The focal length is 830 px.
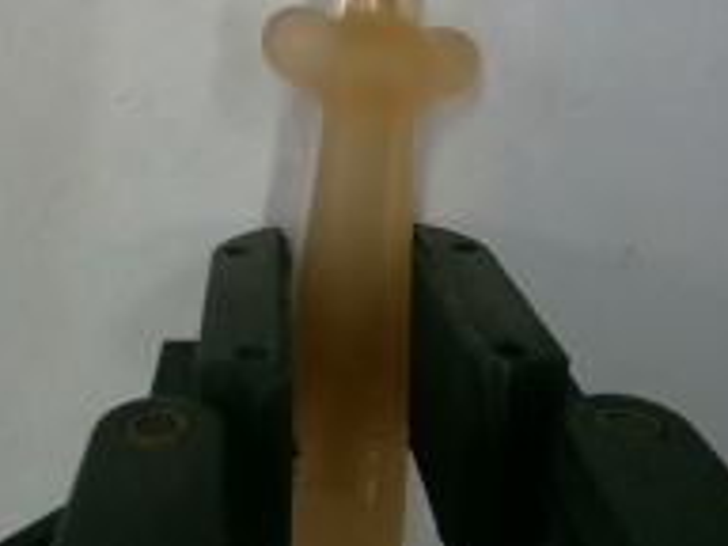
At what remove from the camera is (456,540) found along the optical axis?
3.07 inches

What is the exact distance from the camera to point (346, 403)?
0.09 meters

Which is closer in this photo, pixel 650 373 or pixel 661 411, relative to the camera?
pixel 661 411

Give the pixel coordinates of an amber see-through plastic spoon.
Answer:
(354,164)

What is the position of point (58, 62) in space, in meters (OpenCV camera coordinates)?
(-0.040, -0.027, 0.103)

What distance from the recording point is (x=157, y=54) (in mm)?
103

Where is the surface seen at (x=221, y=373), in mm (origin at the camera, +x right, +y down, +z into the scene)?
(-12, 9, 71)

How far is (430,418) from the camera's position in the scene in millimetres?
83

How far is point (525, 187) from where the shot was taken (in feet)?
0.36

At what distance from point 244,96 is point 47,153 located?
0.03 m

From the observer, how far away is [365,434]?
0.09 meters

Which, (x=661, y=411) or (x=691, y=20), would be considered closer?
(x=661, y=411)

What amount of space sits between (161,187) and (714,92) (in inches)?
2.83

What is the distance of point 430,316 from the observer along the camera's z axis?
0.270 feet

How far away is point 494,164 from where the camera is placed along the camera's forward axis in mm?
108

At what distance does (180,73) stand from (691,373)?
78 mm
